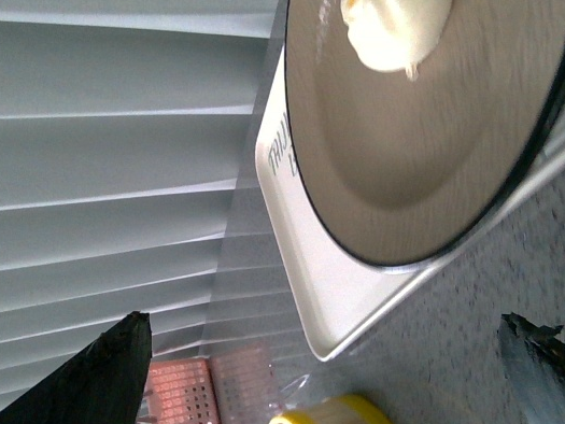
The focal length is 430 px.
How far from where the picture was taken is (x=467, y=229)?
0.16 metres

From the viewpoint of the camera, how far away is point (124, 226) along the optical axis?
0.70 meters

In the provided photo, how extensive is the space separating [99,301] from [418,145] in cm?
83.9

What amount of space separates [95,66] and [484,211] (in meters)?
0.44

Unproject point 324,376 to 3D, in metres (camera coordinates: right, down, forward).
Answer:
(0.041, 0.161, 0.414)

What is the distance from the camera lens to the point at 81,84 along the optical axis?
462 mm

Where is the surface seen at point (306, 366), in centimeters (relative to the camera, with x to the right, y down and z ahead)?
(2.6, 16.8, 46.1)

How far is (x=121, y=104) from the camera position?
1.594 feet

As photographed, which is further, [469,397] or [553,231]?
[469,397]

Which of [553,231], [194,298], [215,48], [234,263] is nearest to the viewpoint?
[553,231]

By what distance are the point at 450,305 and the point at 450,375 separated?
0.04 meters

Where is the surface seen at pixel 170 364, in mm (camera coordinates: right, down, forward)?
(-293, 399, 1102)

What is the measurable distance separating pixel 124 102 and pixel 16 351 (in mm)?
750

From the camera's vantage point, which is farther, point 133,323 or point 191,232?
point 191,232

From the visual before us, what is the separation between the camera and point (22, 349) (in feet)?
3.07

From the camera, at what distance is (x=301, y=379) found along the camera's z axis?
0.48 metres

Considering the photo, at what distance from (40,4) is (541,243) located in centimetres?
41.0

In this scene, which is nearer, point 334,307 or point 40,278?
point 334,307

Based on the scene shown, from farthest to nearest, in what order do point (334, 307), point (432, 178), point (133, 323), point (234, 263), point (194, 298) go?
point (194, 298) → point (234, 263) → point (334, 307) → point (432, 178) → point (133, 323)

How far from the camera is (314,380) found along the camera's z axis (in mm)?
441

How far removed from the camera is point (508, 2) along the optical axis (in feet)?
0.52

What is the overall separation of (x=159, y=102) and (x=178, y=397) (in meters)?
0.82

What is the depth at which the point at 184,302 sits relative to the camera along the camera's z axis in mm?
1023
